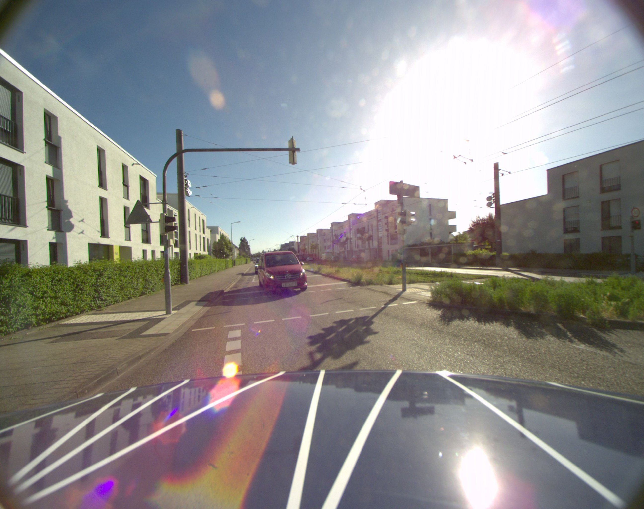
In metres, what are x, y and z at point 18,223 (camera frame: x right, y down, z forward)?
(-11.49, -1.25, 8.52)

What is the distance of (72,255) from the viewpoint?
35.3ft

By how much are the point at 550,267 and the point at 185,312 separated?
986 inches

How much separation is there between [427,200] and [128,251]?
46.3 meters

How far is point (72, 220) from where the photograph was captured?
10.8 meters

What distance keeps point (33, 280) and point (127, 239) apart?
12.1m

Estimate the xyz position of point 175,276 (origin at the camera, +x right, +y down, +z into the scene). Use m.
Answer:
(-9.04, 1.18, 13.80)

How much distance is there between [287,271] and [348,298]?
2.96 meters

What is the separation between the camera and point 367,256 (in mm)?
48485

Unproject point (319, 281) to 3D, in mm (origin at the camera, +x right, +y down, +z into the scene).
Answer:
(-273, 1590, 14686)

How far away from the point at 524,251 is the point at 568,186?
662 centimetres

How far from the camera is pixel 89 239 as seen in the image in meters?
11.8

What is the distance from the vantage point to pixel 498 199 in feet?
70.5

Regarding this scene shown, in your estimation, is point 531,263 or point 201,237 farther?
point 201,237

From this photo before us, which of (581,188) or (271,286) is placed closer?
(271,286)

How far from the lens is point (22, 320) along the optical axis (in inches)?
200

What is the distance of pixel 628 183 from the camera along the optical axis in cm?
1657

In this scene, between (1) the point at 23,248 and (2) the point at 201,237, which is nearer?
(1) the point at 23,248

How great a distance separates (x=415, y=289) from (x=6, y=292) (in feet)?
39.9

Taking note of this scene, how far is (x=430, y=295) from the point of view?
6.79m

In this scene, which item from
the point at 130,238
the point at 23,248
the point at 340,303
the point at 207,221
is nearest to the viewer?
the point at 340,303

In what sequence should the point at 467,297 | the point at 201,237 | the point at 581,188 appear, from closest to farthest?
the point at 467,297 < the point at 581,188 < the point at 201,237

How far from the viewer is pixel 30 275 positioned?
5.36 metres
